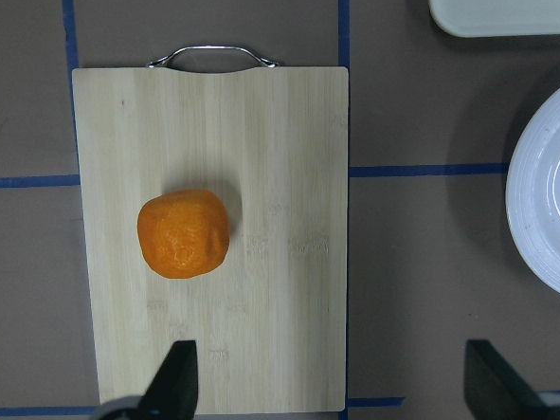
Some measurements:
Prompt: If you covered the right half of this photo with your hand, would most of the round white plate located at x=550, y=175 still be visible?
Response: No.

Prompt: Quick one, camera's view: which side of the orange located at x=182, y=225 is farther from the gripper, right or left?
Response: Left.

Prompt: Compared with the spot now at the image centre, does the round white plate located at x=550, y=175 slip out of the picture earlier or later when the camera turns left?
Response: Earlier.

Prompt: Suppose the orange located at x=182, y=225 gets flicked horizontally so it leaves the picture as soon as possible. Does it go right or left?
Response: Left.

